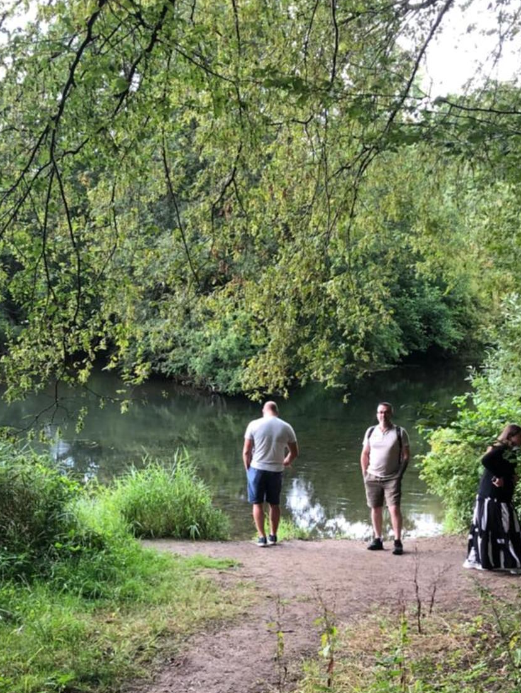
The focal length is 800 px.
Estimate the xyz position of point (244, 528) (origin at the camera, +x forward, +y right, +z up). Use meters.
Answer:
(13.44, -0.28, -3.14)

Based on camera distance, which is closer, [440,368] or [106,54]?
[106,54]

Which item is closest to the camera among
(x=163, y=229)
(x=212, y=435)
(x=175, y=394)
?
(x=163, y=229)

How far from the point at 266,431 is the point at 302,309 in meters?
3.14

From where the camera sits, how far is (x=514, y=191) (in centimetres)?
585

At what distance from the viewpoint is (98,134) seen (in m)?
3.84

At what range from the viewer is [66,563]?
7.18 m

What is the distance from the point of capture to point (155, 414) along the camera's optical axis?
94.2ft

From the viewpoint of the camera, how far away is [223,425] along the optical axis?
26378 millimetres

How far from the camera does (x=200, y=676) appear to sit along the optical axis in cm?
520

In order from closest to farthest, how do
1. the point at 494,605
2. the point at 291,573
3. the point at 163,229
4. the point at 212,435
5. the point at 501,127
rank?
1. the point at 501,127
2. the point at 494,605
3. the point at 163,229
4. the point at 291,573
5. the point at 212,435

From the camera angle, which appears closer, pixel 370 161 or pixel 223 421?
pixel 370 161

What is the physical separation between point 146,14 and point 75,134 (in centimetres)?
62

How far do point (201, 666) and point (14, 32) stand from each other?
412 cm

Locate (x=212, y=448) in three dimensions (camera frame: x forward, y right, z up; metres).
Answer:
(22.77, -1.40, -2.96)

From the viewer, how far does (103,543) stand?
25.8 ft

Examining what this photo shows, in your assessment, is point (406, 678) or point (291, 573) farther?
point (291, 573)

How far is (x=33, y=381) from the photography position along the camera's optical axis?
4973mm

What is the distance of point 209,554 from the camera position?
931cm

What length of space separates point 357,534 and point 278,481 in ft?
14.8

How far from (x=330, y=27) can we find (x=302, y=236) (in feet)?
5.46

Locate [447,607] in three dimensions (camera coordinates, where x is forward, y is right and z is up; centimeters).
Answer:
(654, 157, -221)

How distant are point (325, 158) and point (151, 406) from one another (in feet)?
80.4
